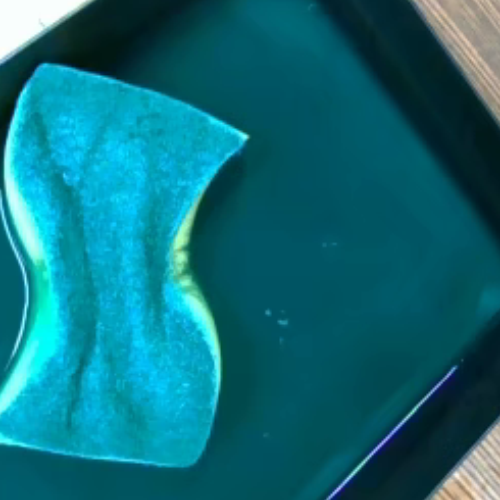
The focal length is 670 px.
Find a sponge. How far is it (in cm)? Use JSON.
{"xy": [113, 292], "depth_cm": 19.4}
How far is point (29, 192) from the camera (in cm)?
18.9
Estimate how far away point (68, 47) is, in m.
0.204
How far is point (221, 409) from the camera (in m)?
0.235
